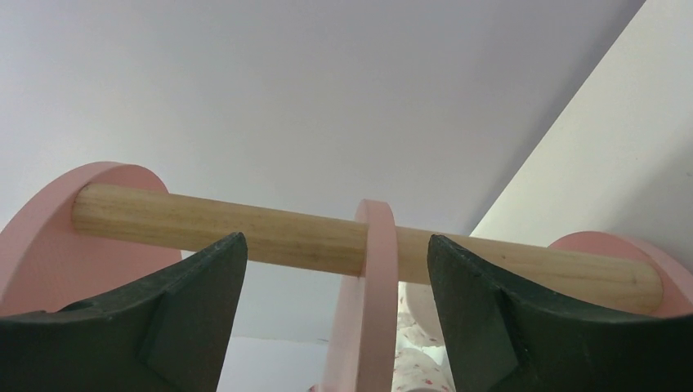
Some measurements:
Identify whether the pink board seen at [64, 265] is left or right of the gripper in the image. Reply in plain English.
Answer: The lateral correction needed for the pink board seen at [64, 265] is to the left.
